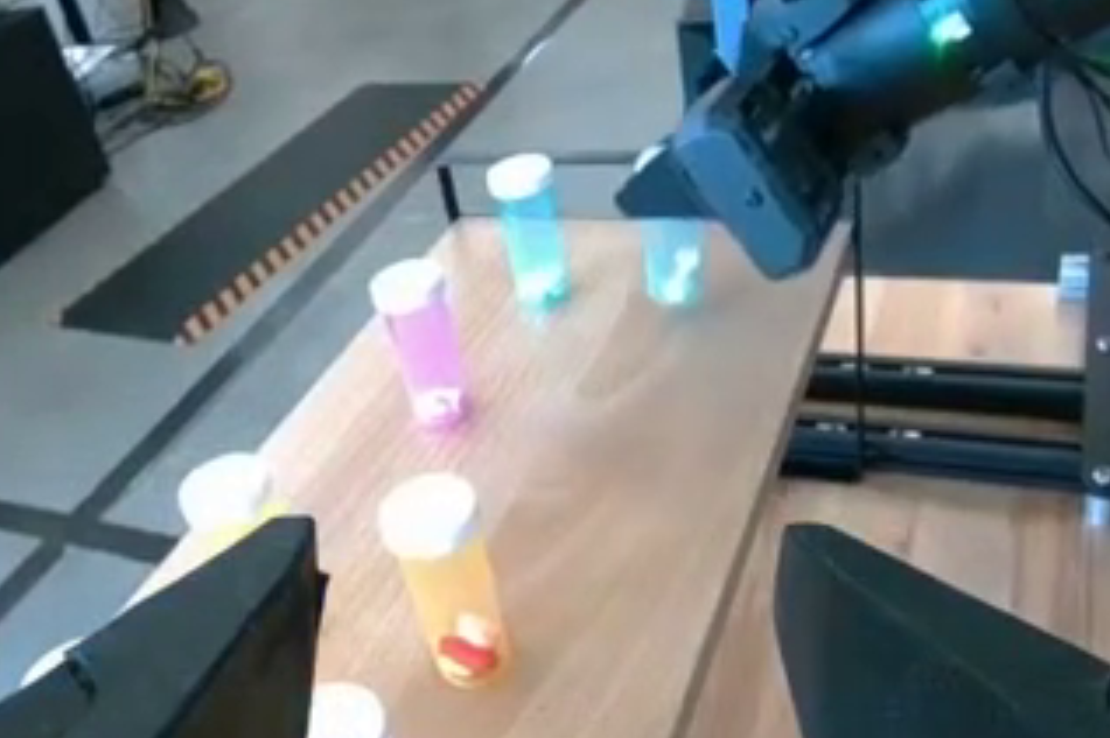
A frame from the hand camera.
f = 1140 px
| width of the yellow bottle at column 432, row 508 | 2.4 centimetres |
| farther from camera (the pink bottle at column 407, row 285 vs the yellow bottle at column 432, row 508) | the pink bottle |
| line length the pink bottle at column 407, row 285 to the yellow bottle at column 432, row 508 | 12.9 centimetres |
